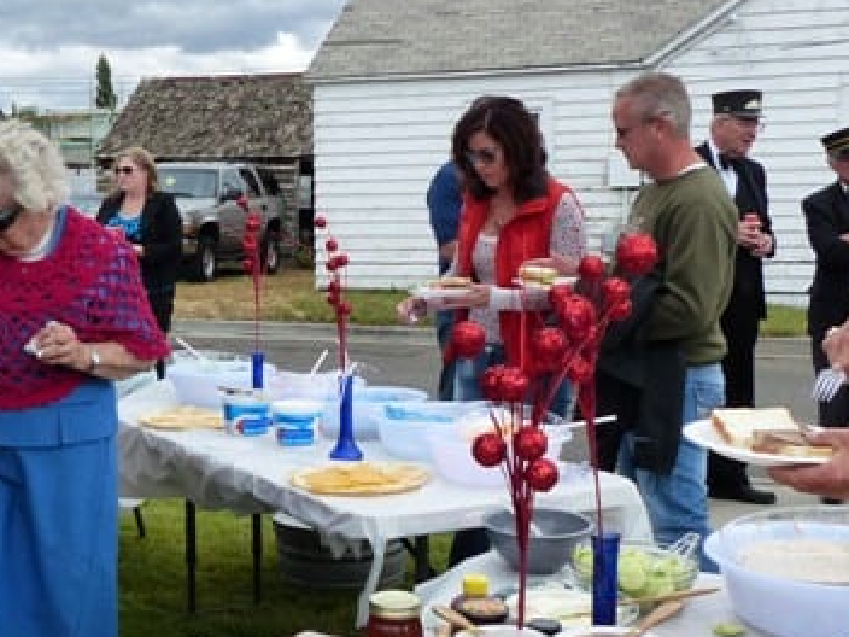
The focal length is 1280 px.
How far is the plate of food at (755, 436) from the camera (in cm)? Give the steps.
Edge pixels: (683, 431), (817, 429)
Actual size ~ 26.1 cm
Size in the image = sqrt((817 - 683)**2 + (431 - 429)**2) = 134 px
Distance from the camera = focal length * actual size / size in the image = 1280 * 26.1 / 134 = 249.3 cm
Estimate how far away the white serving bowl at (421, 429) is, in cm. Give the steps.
Edge pixels: (380, 418), (483, 418)
Actual size ~ 33.9 cm
Size in the image = 483 - 380 = 103 px
Distance from the camera = focal length * actual size / size in the image = 1280 * 33.9 / 103 = 421.3 cm
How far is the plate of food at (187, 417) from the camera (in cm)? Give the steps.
Edge pixels: (140, 419), (223, 419)
Actual size ~ 30.7 cm
Size in the image = 223 - 140 = 83 px
Distance from the camera = focal length * actual size / size in the image = 1280 * 30.7 / 83 = 473.4 cm
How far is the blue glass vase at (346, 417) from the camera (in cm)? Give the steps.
Edge pixels: (346, 373), (346, 462)
Actual size ~ 28.3 cm
Size in the image = 462 - 373 = 89 px
Distance from the camera = focal length * actual size / size in the image = 1280 * 28.3 / 89 = 407.0 cm
